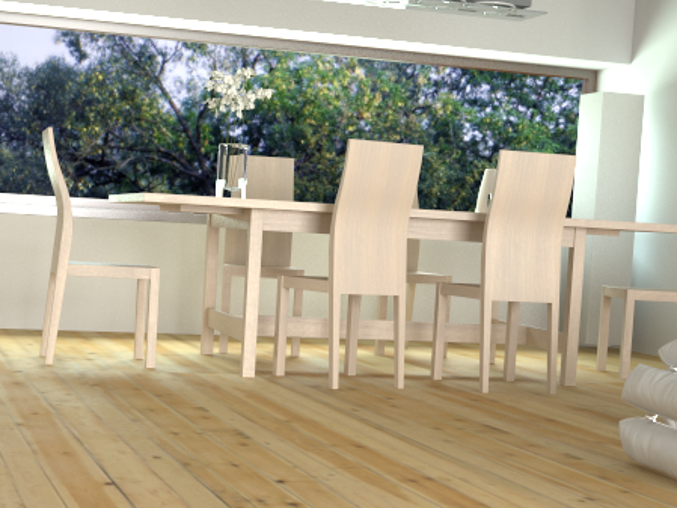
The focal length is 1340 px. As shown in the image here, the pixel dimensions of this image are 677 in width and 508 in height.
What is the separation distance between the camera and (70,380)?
5191 millimetres

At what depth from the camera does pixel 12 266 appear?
24.0 ft

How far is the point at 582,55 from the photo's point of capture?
332 inches

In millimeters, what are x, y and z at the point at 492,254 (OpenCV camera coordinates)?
(645, 2, 5670)

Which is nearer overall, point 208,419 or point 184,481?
point 184,481

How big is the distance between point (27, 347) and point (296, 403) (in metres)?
1.97

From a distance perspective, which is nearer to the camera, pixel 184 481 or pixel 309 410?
pixel 184 481

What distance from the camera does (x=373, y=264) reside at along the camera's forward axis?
5557 mm

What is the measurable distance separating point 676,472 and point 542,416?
52.1 inches

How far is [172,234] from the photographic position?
7616mm

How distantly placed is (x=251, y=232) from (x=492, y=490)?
95.7 inches

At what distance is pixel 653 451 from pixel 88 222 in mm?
4393

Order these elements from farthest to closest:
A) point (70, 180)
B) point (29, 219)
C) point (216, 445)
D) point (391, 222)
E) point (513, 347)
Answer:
1. point (70, 180)
2. point (29, 219)
3. point (513, 347)
4. point (391, 222)
5. point (216, 445)

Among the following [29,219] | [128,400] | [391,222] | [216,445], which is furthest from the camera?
[29,219]

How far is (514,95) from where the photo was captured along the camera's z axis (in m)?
8.77

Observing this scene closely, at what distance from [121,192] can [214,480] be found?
15.7ft

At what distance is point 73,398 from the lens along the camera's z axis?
4684 millimetres

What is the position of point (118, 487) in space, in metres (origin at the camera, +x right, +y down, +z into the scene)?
(-0.53, 0.56, 3.18)

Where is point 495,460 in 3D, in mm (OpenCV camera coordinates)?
(459, 607, 3925)

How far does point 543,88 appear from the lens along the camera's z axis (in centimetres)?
884

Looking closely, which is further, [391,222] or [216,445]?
[391,222]

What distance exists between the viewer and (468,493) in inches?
133

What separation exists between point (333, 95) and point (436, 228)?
2.66 metres
